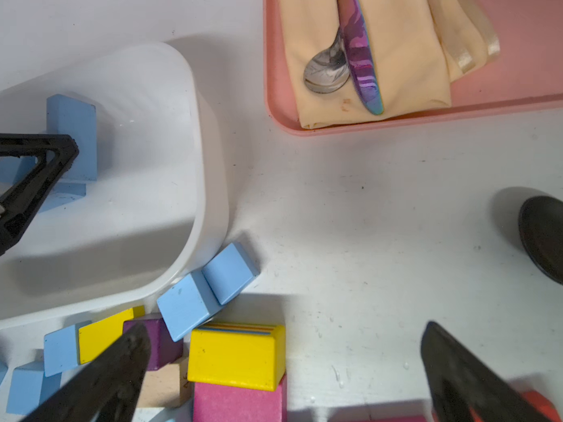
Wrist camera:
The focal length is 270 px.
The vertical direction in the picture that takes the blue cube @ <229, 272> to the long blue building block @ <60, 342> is down.
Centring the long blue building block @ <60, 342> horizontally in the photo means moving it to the right.
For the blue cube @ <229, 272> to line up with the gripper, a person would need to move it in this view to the right.
